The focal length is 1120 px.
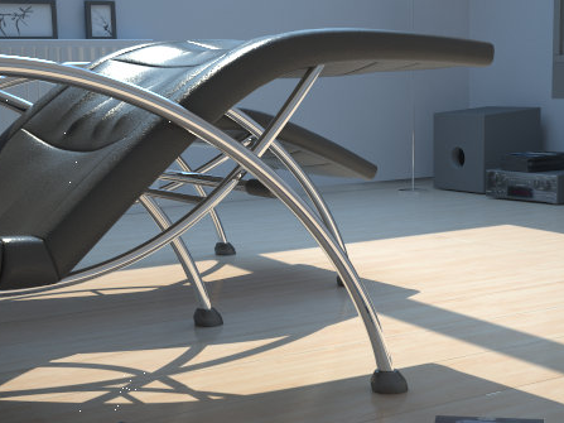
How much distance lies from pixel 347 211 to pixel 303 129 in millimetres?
1910

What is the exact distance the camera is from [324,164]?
350 cm

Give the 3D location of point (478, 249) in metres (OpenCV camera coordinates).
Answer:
(0.71, 0.14, 3.99)

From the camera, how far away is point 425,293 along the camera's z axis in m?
3.21

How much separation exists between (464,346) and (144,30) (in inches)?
125

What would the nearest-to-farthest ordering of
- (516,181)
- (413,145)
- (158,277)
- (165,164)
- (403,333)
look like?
1. (165,164)
2. (403,333)
3. (158,277)
4. (516,181)
5. (413,145)

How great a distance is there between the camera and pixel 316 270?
11.9 ft

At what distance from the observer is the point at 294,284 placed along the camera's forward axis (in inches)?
134

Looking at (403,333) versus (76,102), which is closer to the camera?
(76,102)

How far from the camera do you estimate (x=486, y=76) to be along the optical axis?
20.8 ft

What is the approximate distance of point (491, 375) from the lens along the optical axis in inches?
91.6

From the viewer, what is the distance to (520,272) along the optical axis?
3524 millimetres

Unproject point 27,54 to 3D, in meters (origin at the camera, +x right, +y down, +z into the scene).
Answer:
(-1.10, -0.67, 4.92)

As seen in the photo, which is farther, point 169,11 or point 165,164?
point 169,11

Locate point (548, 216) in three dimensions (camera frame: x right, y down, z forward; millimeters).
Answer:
(1156, 23, 4844)

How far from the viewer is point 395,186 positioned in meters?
6.23

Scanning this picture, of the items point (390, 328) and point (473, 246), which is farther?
point (473, 246)

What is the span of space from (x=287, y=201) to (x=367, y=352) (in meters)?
0.62

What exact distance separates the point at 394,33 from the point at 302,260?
5.55ft

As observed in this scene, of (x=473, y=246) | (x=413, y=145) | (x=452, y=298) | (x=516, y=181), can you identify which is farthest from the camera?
(x=413, y=145)

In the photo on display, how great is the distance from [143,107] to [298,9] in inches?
158

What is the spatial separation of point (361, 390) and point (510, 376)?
33 cm

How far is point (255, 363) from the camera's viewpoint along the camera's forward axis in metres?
2.48
